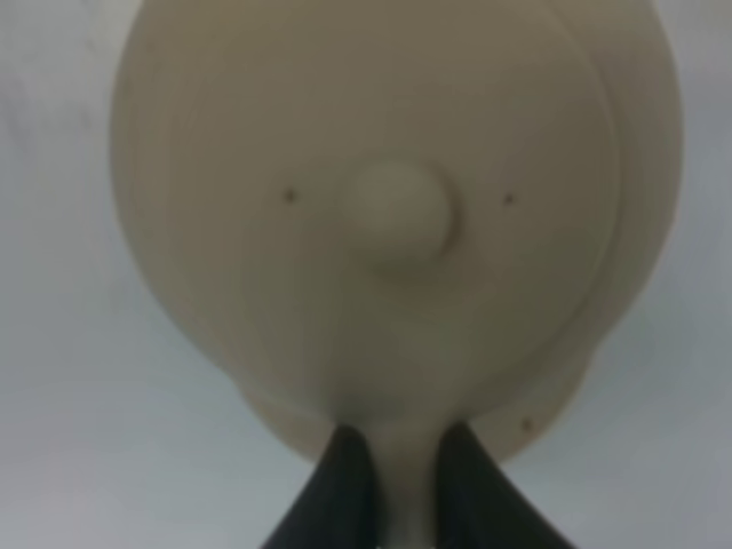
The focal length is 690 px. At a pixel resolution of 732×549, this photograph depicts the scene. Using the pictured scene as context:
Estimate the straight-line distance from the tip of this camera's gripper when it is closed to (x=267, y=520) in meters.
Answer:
0.125

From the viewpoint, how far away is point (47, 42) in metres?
0.192

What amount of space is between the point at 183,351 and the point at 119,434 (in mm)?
35

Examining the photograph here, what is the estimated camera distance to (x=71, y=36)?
19.1cm

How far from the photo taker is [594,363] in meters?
0.215

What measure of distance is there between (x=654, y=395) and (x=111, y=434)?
0.559ft

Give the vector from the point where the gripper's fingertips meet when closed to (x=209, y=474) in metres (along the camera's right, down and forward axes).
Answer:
(-0.053, 0.034, 0.104)

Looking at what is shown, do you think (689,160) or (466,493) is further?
(689,160)

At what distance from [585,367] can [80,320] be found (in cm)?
15.3

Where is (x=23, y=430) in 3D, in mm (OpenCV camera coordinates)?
(-108, 49, 220)

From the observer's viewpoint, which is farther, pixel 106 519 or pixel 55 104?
pixel 106 519

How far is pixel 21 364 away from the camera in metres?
0.214

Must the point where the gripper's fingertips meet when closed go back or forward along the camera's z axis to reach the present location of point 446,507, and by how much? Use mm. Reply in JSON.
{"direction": "back", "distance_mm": 22}

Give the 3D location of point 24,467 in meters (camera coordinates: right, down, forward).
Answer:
(-0.109, 0.061, 0.223)

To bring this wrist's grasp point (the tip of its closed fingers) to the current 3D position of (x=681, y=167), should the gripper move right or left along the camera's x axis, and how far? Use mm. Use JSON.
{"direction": "right", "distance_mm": 82}

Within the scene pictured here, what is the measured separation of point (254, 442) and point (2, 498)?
0.274 feet

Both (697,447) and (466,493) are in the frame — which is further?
(697,447)

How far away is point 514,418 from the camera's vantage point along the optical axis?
0.211 m

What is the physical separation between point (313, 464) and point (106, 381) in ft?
0.228

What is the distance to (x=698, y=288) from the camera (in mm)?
212

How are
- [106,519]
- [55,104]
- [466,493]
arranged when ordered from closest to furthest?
[466,493] → [55,104] → [106,519]

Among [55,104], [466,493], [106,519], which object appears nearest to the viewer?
[466,493]

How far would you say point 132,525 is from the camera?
0.229m

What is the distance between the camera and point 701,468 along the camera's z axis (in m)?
0.225

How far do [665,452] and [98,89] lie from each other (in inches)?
7.96

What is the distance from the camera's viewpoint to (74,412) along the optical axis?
21.9 centimetres

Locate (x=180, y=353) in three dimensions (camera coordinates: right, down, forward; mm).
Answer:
(-58, 24, 215)
